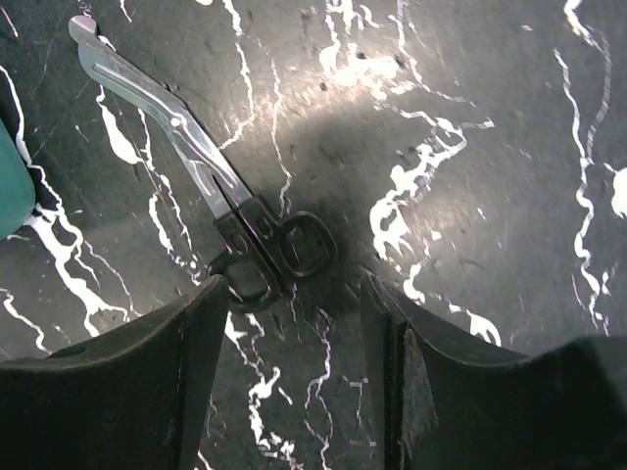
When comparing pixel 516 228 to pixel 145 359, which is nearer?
pixel 145 359

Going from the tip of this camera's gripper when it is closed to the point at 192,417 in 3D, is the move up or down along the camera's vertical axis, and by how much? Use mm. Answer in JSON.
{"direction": "down", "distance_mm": 30}

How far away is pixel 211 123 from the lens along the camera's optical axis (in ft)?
0.543

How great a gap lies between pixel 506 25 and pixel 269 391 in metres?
0.199

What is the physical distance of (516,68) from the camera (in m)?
0.157

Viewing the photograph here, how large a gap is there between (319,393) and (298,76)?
0.154 meters

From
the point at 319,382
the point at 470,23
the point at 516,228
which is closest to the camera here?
the point at 470,23

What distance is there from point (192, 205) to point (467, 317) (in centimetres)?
14.2

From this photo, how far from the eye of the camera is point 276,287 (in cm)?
18.5

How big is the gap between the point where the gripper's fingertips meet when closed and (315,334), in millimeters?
53

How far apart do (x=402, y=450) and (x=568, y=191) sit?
14.3 cm

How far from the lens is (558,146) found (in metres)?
0.165

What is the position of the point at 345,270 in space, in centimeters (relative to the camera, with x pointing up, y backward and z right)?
(-1.5, -18.2, 1.5)

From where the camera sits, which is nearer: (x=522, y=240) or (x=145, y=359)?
(x=145, y=359)

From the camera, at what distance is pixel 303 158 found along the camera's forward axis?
6.64 inches

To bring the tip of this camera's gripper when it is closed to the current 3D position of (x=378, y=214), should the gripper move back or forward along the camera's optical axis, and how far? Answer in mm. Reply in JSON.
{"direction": "forward", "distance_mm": 25}

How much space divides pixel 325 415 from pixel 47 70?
208 mm

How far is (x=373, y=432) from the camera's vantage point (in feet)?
0.677

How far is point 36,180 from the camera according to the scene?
174 millimetres

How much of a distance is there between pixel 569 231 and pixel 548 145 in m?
0.042

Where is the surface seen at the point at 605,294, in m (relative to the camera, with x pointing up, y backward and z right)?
(-0.027, -0.183, 0.140)

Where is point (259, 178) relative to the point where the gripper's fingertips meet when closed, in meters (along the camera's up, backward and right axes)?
(0.043, -0.022, -0.016)

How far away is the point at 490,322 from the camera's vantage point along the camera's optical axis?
7.39 inches

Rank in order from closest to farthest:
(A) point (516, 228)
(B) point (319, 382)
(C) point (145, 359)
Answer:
(C) point (145, 359), (A) point (516, 228), (B) point (319, 382)

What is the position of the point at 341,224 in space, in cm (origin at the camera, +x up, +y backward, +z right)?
(0.6, -17.6, 1.2)

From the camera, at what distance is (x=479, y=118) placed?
0.163 metres
